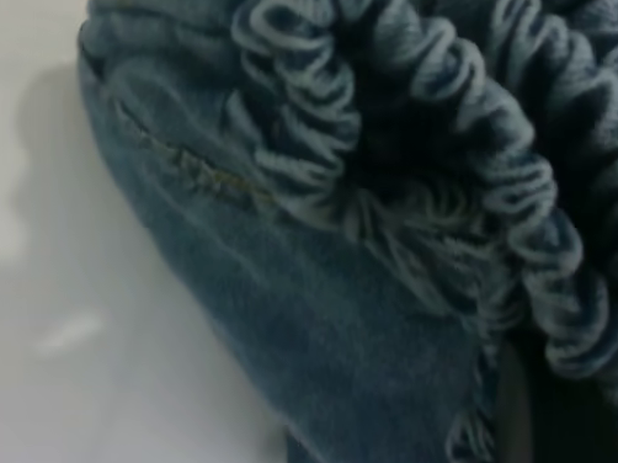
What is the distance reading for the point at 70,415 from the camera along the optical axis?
0.301 m

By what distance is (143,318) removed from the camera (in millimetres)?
318

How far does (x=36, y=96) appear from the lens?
0.312 meters

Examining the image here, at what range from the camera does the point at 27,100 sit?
310 mm

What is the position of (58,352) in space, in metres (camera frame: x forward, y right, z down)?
(0.302, -0.099, 0.048)

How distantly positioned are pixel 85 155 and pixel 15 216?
0.124 ft

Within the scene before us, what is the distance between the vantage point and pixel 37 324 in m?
0.300

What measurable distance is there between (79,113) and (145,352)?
10.5 centimetres

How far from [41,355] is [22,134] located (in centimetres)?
8.9

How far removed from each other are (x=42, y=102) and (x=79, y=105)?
1.5cm

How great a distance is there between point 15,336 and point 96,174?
7.3cm

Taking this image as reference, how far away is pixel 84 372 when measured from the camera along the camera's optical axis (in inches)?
12.01

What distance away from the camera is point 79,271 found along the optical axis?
1.016 ft

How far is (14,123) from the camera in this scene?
0.307m

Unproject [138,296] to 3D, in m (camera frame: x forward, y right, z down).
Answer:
(0.318, -0.072, 0.027)

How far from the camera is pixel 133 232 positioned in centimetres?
32.0

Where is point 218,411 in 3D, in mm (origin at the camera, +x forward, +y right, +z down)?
(325, -39, 77)

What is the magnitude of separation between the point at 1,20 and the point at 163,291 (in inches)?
5.11
